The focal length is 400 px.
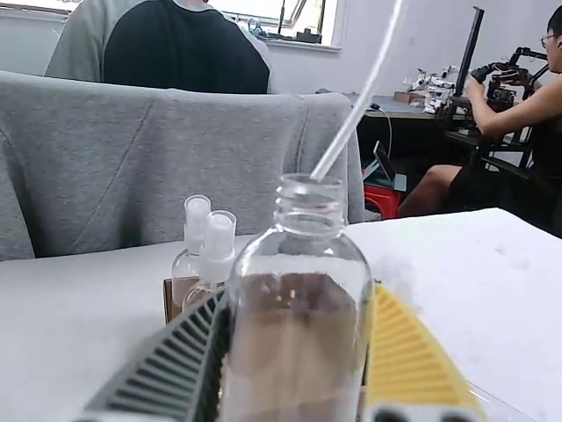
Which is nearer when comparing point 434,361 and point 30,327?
point 434,361

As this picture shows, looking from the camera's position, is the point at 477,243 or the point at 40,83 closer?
the point at 40,83

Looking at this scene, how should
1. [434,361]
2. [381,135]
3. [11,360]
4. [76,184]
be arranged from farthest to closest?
[381,135]
[76,184]
[11,360]
[434,361]

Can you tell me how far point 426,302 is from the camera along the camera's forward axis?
440 mm

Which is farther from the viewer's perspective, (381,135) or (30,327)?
(381,135)

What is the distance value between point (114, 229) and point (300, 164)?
0.869 feet

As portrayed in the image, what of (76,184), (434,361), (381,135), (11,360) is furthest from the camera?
(381,135)

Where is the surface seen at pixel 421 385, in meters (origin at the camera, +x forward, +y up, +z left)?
(0.085, -0.037, -0.030)

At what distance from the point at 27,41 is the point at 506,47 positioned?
2841 mm

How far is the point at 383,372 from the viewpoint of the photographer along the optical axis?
0.090 m

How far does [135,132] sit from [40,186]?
12.7 centimetres

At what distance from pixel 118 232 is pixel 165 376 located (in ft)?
1.546

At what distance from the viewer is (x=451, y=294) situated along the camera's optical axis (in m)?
0.458

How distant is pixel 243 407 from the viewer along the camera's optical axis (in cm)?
11.3

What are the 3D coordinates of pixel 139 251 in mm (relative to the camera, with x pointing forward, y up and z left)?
(519, -50, 186)

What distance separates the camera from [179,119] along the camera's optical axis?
0.466 m

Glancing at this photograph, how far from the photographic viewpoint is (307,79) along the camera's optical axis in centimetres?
256.7

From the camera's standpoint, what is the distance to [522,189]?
140.2 cm

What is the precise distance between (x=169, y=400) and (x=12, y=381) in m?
0.324

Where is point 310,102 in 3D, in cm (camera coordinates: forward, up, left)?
(52.6, 14.8, -3.8)

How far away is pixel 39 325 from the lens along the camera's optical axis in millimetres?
384

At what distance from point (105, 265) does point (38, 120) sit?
18.0 cm

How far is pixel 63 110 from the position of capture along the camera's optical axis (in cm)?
42.6
